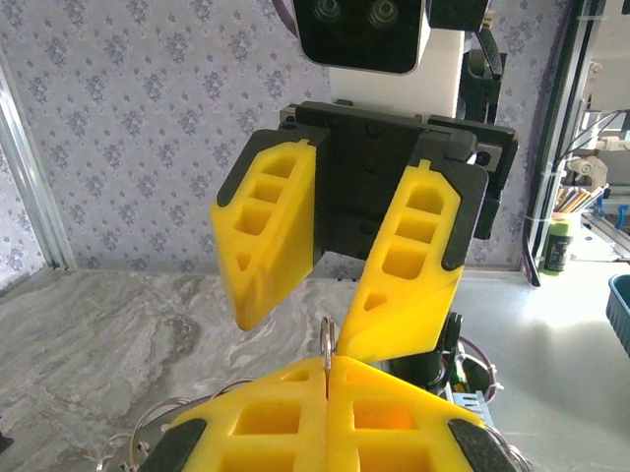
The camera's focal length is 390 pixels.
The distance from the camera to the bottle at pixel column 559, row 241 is 0.714 metres.
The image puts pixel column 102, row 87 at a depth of 0.724 metres.
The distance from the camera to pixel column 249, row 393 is 0.073 metres.
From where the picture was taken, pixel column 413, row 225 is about 0.117 metres away.
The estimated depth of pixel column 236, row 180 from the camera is 0.131 metres.
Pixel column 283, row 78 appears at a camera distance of 0.686 metres.
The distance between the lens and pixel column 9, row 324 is 0.649 metres.
